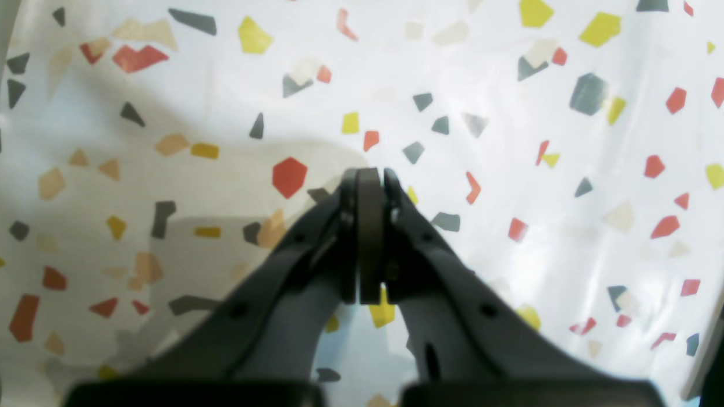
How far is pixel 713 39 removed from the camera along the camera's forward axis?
11.1 centimetres

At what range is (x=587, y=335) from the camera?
12.0 centimetres

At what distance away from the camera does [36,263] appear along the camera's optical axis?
116 millimetres

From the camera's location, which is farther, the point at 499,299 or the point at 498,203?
the point at 498,203

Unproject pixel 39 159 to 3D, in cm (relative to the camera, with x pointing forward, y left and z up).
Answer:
(11.2, 11.4, 1.6)

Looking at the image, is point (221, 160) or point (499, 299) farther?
point (221, 160)

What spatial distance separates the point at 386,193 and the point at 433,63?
0.050m

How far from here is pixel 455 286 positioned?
0.071m

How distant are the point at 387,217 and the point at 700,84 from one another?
127mm

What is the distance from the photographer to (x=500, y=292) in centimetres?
12.0

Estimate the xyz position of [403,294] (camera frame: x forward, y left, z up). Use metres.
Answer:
(0.098, -0.013, -0.028)

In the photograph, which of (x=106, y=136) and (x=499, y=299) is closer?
(x=499, y=299)

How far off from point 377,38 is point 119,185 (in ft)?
0.354

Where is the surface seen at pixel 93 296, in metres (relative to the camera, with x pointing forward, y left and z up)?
(0.119, 0.102, -0.035)

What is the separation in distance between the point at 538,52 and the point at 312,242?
104 millimetres

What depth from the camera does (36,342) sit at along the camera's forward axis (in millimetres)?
119

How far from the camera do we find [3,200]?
0.367 ft

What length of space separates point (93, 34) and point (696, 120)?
0.220 m

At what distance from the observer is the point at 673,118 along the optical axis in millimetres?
114

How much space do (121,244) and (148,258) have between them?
11 millimetres

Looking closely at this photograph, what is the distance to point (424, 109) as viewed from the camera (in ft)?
0.378
